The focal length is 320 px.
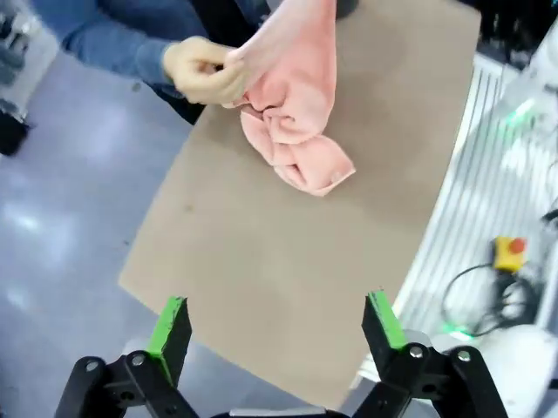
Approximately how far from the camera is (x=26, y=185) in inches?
80.51

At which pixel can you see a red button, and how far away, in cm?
(517, 246), 59.5 cm

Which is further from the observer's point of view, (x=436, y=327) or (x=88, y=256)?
(x=88, y=256)

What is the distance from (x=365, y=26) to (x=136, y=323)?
5.867 ft

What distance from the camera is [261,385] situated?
1456 mm

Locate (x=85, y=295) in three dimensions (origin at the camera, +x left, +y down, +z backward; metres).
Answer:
(1.239, 0.525, -1.725)

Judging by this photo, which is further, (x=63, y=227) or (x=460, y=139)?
(x=63, y=227)

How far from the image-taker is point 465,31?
700 millimetres

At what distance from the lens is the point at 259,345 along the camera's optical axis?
0.625 meters

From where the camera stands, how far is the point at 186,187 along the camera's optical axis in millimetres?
732

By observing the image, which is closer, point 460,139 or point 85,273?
point 460,139

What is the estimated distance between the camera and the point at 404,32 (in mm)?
728

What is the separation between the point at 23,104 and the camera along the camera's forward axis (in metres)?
2.307

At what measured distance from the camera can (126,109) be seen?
6.416 ft

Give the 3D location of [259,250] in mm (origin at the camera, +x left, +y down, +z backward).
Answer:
(40, 77, -668)

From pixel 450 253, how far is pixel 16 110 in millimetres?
3490

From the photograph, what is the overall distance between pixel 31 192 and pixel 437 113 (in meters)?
2.727

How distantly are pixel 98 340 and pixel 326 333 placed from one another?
5.555 ft
